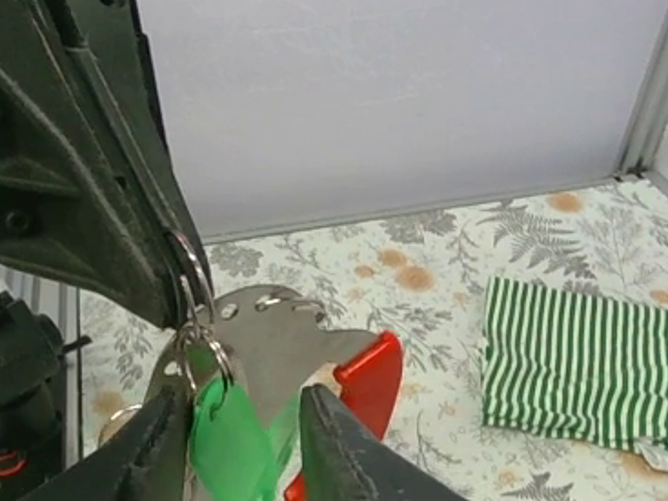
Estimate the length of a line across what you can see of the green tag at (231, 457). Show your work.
Real span ≈ 1.7 cm
Edges: (197, 475), (269, 439)
Span in pixels = √((269 - 197)² + (475 - 439)²) = 80 px
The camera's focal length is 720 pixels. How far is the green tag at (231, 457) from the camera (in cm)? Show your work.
Depth = focal length × real span / span in pixels = 720 × 1.7 / 80 = 15.3 cm
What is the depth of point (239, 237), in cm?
84.4
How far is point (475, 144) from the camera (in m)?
0.882
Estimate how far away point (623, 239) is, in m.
0.796
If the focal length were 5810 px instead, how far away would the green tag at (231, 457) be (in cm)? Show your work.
Depth = focal length × real span / span in pixels = 5810 × 1.7 / 80 = 123.5 cm
